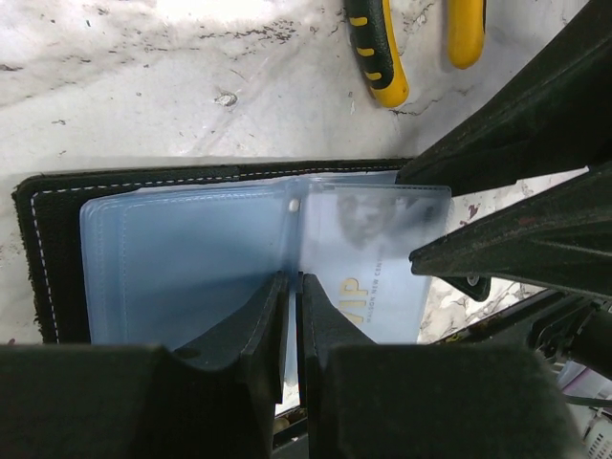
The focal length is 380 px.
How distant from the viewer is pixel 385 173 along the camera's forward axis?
0.157 m

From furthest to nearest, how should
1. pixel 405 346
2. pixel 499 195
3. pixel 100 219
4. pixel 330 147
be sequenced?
pixel 499 195 > pixel 330 147 > pixel 100 219 > pixel 405 346

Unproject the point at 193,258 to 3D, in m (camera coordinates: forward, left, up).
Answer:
(0.120, 0.037, -0.008)

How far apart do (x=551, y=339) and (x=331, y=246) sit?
0.332m

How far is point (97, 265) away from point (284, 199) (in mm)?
62

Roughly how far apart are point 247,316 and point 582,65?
0.382ft

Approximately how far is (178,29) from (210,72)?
14mm

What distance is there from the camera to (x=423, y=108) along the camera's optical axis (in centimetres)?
16.4

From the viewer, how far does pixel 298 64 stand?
124 mm

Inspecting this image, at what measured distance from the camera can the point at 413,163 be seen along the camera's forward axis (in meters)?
0.140

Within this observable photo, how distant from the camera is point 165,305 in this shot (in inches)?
4.70

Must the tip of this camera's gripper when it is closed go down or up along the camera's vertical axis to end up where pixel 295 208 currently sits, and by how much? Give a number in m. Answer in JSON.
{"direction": "up", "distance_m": 0.028}

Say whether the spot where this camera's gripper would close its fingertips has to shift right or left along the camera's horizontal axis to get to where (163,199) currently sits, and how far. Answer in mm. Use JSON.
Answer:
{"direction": "left", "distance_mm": 35}

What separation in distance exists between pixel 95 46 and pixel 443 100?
13.8 cm

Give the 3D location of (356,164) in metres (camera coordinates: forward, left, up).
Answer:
(0.151, -0.019, 0.028)

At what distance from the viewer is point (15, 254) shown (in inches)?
3.94

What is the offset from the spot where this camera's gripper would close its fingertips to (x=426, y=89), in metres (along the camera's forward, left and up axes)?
(0.012, -0.057, 0.081)

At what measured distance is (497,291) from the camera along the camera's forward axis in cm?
27.6

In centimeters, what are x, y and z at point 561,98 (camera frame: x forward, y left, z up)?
(11.4, -7.8, 4.2)

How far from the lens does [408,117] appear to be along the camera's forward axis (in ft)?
0.528

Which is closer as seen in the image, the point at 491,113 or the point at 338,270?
the point at 491,113

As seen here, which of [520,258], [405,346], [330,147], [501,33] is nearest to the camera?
[405,346]

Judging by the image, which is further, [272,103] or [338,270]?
[338,270]

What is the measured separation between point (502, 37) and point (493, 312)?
0.643 feet

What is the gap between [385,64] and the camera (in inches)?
4.97

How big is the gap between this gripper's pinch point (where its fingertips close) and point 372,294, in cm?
3.5
